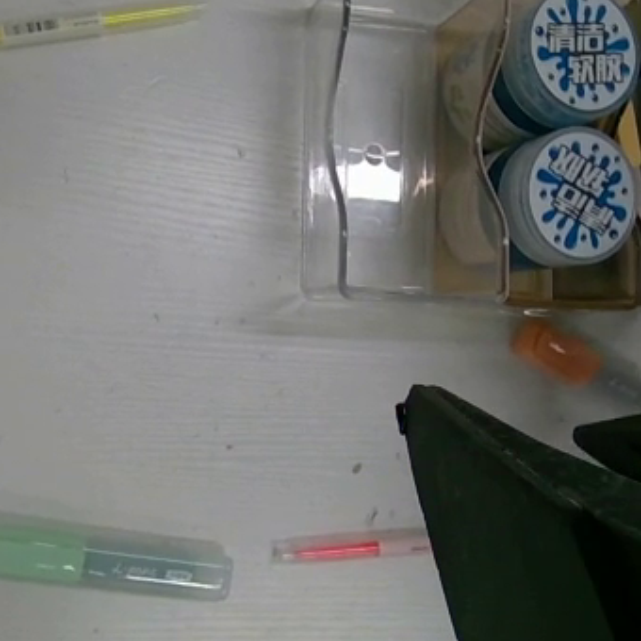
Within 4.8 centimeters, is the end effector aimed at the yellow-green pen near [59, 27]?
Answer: No
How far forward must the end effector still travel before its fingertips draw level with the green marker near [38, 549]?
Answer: About 4.7 centimeters
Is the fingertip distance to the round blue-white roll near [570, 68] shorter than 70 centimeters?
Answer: Yes
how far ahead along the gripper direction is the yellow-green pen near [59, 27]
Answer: About 24.6 centimeters
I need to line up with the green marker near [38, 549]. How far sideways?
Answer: Left 7.3 centimeters
